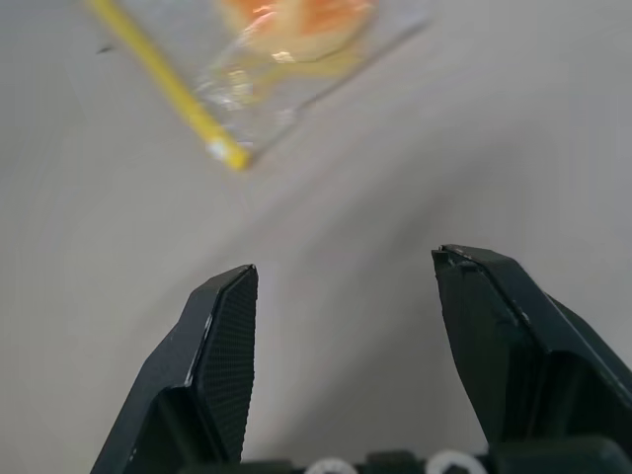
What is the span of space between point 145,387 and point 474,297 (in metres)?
0.061

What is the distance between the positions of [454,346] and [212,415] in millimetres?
57

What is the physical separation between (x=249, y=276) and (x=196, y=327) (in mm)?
27

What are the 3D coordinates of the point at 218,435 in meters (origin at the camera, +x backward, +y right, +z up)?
(-0.065, -0.015, -0.033)

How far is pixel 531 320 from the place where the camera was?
63 mm

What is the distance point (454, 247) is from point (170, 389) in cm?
7.1

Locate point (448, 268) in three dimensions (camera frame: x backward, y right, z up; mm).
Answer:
(-92, 33, -7)

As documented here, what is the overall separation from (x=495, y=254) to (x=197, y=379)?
2.44 inches

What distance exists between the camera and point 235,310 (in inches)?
3.15

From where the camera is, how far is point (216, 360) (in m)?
0.067

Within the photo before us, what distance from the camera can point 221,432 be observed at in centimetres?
6.6

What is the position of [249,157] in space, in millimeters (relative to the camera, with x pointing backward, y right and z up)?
(-187, -29, 38)

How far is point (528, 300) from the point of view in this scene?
6.6 centimetres

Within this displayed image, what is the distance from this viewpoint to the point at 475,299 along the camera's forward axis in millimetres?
76

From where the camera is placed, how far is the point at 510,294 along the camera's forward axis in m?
0.067

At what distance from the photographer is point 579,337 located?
6.2cm

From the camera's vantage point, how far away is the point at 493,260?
75 mm
